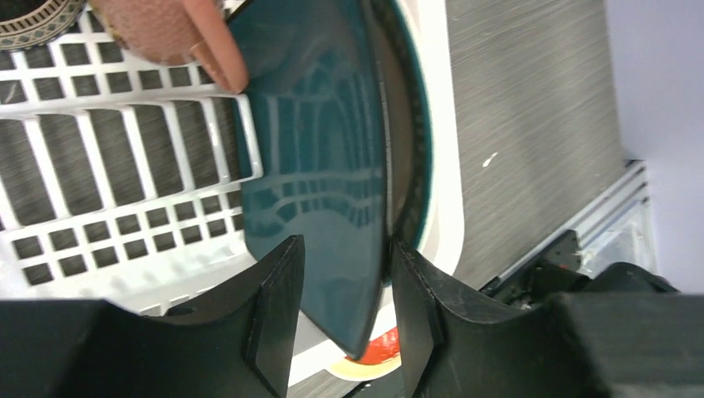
I want to know how far the spot at pixel (403,145) is from the camera. About 14.6 cm.
What's the additional depth of the spot at pixel (679,207) compared with the spot at pixel (303,216)? About 38.3 cm.
Which of these is closer to the viewer: the spot at pixel (99,276) or the spot at pixel (579,150)? The spot at pixel (99,276).
